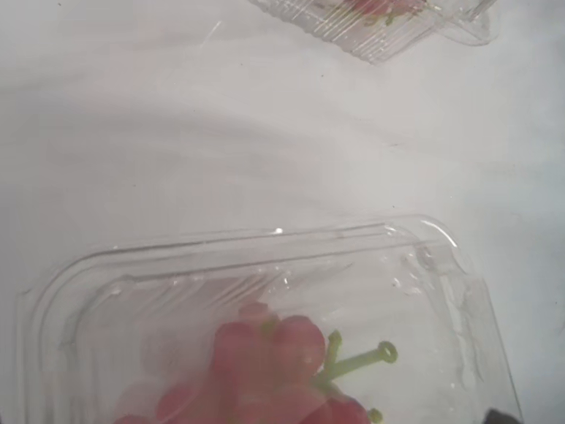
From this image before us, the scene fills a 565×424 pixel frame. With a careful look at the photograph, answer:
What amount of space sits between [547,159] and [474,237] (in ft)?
0.362

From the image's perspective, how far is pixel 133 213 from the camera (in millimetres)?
178

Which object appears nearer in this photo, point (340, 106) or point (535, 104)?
point (340, 106)

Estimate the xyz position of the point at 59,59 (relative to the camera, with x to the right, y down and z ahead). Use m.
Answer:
(-0.085, -0.054, 0.176)

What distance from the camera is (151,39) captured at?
0.201m

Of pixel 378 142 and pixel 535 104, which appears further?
pixel 535 104

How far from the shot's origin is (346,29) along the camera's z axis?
24.8 centimetres

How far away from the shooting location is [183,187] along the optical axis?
192 mm

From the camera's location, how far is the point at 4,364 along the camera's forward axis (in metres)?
0.144

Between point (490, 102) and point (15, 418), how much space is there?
0.310 metres

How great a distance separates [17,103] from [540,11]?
0.411 m

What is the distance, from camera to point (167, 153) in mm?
191

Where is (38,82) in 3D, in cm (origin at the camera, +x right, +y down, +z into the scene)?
(-8.9, -4.4, 17.0)

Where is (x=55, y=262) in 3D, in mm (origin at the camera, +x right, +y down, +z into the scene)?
(-75, 15, 159)

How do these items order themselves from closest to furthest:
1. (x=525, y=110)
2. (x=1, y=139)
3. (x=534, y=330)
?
(x=1, y=139) < (x=534, y=330) < (x=525, y=110)

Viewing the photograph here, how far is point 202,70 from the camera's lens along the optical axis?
0.212 m

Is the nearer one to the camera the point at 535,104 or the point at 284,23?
the point at 284,23

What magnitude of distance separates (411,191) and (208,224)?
0.396ft

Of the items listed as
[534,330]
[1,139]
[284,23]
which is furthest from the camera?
[534,330]

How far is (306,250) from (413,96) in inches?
4.91

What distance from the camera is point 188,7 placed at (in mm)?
216

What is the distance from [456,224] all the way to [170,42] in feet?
0.575

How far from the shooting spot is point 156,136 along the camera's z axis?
191 millimetres
